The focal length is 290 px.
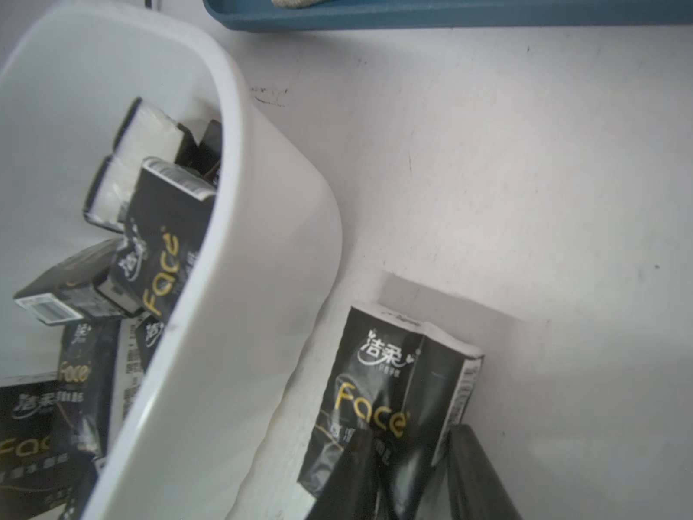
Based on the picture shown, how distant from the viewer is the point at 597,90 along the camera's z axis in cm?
8.9

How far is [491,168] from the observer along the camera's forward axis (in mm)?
102

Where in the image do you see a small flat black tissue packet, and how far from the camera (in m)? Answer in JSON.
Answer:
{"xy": [383, 382], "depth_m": 0.084}

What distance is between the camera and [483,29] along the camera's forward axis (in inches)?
4.39

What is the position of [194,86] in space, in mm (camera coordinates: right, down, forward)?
(-52, -57, 114)

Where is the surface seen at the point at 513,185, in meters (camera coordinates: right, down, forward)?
(0.060, -0.025, 0.097)

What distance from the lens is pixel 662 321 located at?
0.071m

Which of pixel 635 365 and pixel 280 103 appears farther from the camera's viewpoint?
pixel 280 103

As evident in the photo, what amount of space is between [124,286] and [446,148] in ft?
0.413

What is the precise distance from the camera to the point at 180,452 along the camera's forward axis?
8.4 centimetres

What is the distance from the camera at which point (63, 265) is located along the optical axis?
0.490ft

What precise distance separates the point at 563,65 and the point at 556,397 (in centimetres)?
10.7

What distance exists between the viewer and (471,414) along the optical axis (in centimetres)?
9.2

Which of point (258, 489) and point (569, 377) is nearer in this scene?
point (569, 377)

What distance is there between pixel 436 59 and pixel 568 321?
0.109m

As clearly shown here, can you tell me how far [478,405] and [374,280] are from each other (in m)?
0.057

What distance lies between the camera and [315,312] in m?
0.120

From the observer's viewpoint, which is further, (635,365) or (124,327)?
(124,327)

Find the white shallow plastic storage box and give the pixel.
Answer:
(262, 234)
